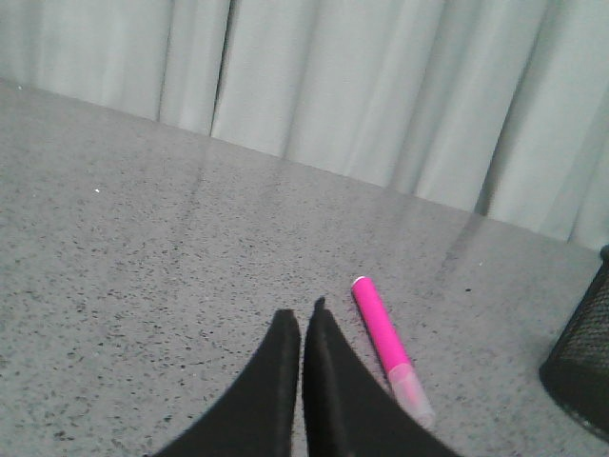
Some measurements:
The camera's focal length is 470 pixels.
Please give distance of the pen at (385, 344) from the point at (476, 341). I need it in metres. Format: JSON
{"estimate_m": 0.097}
Of the point at (440, 79) and the pen at (385, 344), which sits deeper in the scene? Format: JSON
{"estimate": "point at (440, 79)"}
i need the depth for the point at (2, 364)
I need it in metres. Format: JSON
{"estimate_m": 0.202}
Determine whether the point at (378, 35) is positioned farther from the camera than the point at (224, 427). Format: JSON
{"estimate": true}
